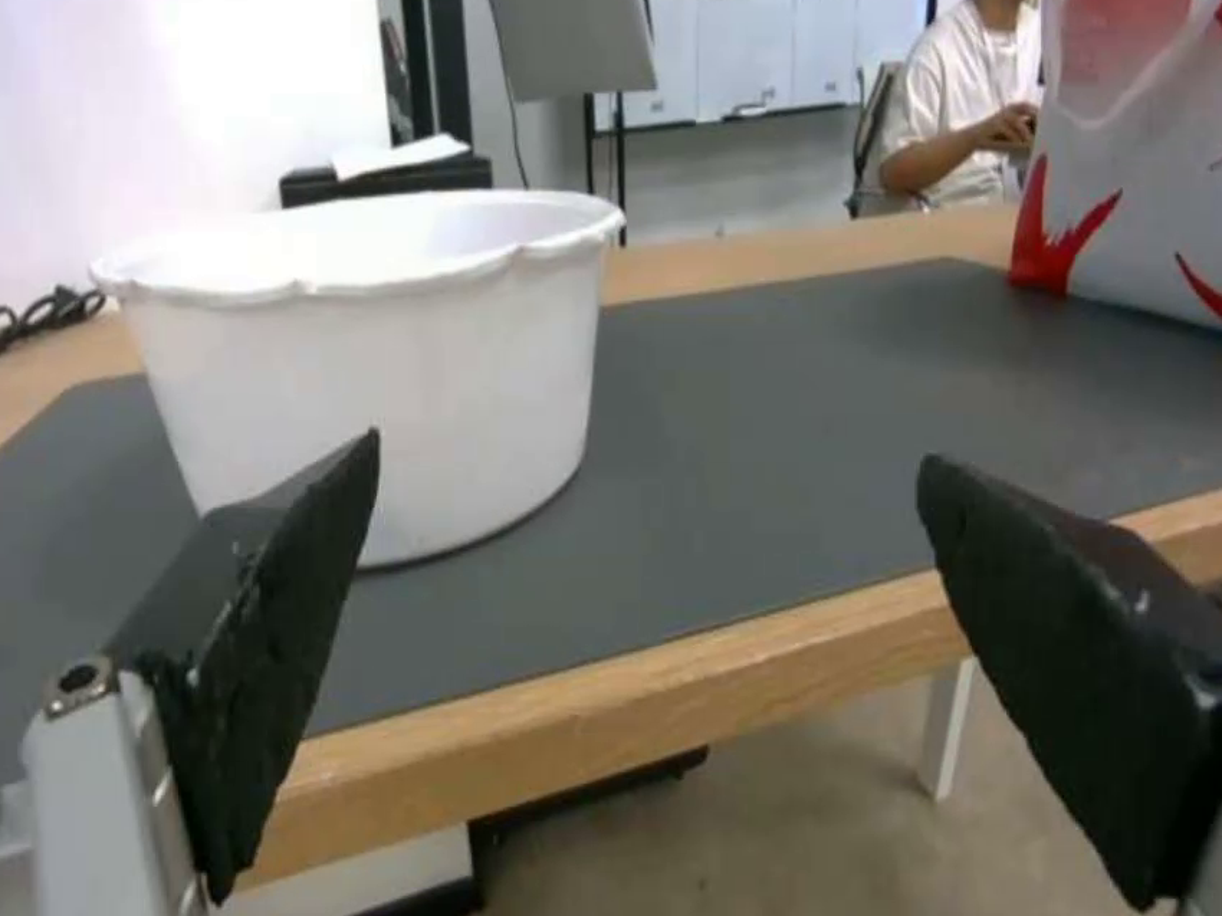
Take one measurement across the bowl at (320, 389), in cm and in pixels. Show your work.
Physical size ≈ 19.0 cm
Opposite edges: (158, 410), (594, 354)
Size in the image = √((594 − 158)² + (410 − 354)²) = 440 px
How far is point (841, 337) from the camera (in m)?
0.537
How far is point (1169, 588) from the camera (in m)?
0.087
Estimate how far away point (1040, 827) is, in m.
1.189
